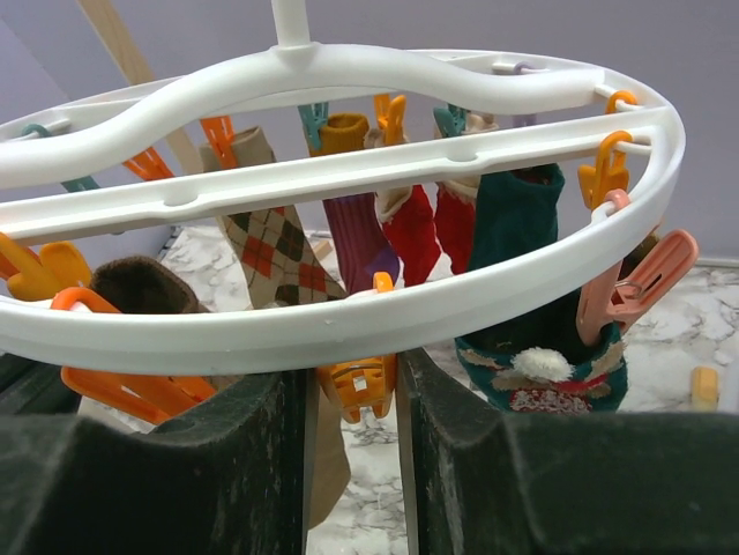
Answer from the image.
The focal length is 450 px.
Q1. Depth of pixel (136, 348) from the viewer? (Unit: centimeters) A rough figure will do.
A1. 9cm.

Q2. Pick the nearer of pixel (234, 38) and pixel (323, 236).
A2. Pixel (234, 38).

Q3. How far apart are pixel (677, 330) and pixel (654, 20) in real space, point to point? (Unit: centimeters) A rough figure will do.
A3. 37cm.

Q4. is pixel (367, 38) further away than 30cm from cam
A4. Yes.

